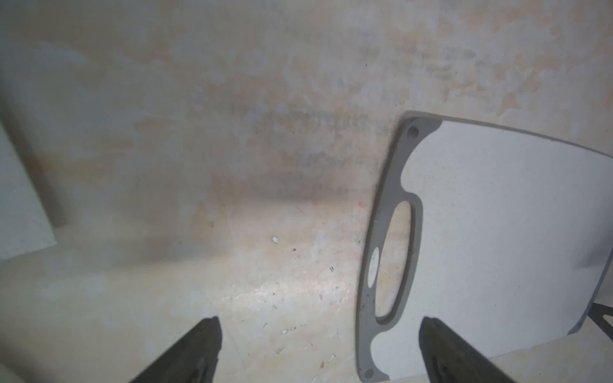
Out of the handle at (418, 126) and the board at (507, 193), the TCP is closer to the handle.
